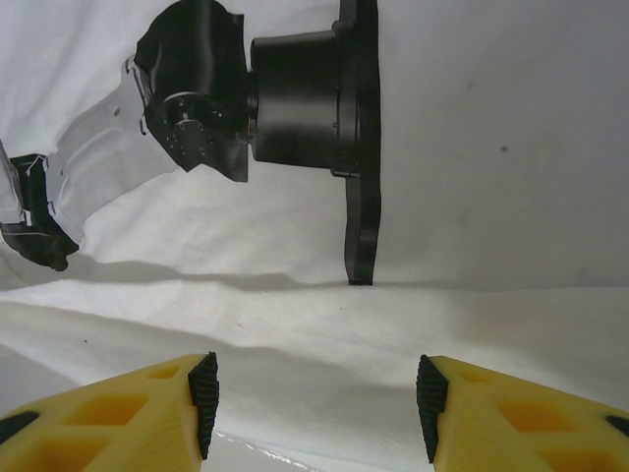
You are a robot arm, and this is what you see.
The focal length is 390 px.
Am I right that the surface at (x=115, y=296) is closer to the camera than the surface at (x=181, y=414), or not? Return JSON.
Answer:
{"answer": false}
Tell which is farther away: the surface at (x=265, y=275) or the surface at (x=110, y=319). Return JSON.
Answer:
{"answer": "surface at (x=110, y=319)"}
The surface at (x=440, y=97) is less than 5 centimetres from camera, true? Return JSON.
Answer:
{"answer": false}
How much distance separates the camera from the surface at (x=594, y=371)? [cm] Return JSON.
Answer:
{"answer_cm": 9.3}
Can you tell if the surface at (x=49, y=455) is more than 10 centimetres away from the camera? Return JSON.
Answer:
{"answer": false}
